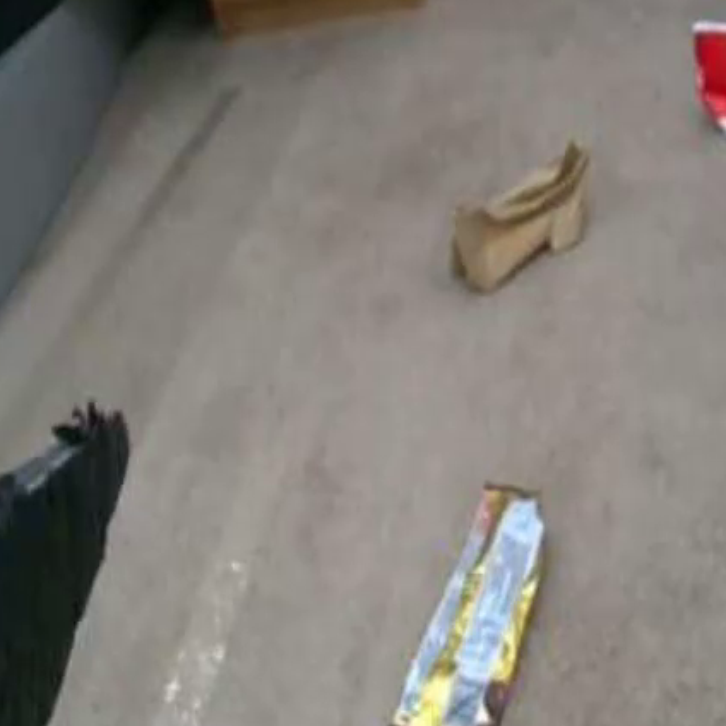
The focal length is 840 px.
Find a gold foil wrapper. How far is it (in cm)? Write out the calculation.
Location: (466, 660)
Endpoints: (438, 605), (524, 634)
Size in the image = sqrt((524 - 438)**2 + (634 - 605)**2) = 91 px
Actual size ~ 6.8 cm
Depth = focal length * actual size / size in the image = 840 * 6.8 / 91 = 62.8 cm
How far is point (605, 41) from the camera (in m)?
1.23
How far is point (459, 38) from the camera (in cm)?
136.1
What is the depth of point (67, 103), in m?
1.32
